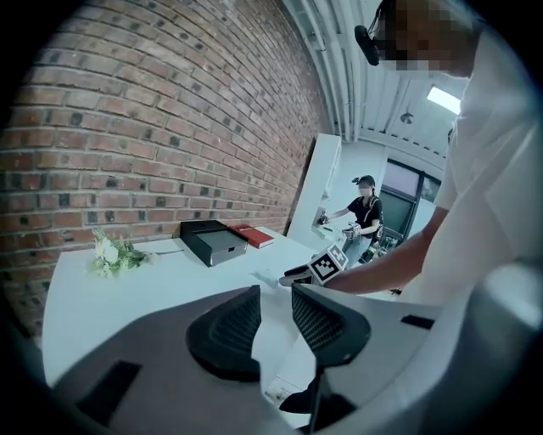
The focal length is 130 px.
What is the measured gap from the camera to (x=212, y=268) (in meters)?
0.411

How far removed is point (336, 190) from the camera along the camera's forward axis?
2355 millimetres

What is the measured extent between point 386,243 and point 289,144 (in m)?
2.788

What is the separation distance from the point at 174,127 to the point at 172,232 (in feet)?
1.403

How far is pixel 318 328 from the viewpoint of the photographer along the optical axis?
0.212ft

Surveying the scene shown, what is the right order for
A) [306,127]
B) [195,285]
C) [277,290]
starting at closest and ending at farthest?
[195,285]
[277,290]
[306,127]

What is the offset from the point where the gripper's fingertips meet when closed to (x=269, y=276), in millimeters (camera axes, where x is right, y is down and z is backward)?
(-23, 169, -366)

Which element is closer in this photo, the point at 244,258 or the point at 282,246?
the point at 244,258

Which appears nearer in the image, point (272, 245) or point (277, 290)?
point (277, 290)

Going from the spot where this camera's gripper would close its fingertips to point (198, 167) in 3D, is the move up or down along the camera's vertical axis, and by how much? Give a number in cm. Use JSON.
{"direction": "up", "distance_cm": 28.1}

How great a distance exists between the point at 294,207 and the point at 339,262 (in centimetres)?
140.6

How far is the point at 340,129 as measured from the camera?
1.837 metres

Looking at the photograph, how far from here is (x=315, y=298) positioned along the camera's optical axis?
0.072 metres

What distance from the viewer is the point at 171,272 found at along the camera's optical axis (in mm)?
320

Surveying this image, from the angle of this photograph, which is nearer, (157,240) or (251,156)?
(157,240)

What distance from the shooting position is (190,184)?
48.8cm

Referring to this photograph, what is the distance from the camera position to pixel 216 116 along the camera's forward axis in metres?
0.450

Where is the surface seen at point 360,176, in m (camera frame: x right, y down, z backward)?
(1.708, -0.856, -2.158)

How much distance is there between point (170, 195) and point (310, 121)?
1475mm

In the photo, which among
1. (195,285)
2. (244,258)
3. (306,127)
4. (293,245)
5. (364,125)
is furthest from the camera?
(364,125)

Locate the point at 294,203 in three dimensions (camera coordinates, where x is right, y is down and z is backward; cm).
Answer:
(27.5, -20.7, -159.7)

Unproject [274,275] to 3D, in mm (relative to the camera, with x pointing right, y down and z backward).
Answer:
(5, 226, -491)

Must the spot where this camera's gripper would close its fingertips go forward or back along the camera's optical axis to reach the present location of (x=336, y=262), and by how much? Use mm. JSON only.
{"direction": "forward", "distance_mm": 162}

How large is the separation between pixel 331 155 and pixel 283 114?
0.748 metres

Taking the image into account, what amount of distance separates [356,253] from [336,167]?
1178 millimetres

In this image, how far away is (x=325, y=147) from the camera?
1294 millimetres

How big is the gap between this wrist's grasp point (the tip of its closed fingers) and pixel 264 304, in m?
0.301
